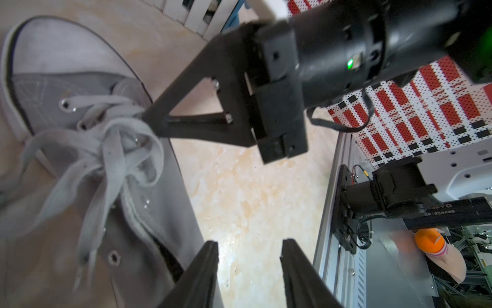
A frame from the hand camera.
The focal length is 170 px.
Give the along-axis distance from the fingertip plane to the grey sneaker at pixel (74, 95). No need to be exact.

5 centimetres.

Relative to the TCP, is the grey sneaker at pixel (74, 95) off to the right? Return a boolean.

False

